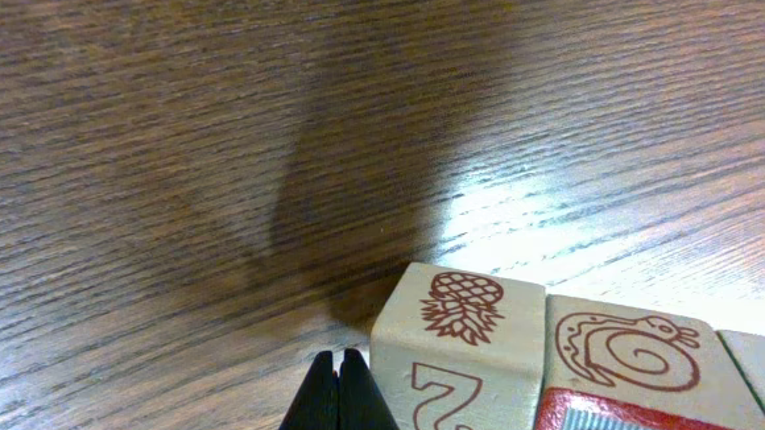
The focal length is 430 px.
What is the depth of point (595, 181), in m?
0.123
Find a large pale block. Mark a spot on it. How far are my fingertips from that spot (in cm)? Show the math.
Where the fingertips would meet: pixel (339, 372), depth ≈ 9.5 cm
Large pale block: pixel (458, 331), depth ≈ 8.2 cm
Forward = object depth − fingertip depth = 8.2 − 9.5 = -1.3 cm
Right of the fingertips ≈ 2.3 cm
Down from the fingertips ≈ -1.2 cm
Distance = √(forward² + right² + down²) = √((-1.3)² + 2.3² + (-1.2)²) = 2.9 cm
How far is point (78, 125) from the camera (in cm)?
7.0
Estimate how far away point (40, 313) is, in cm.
7.7
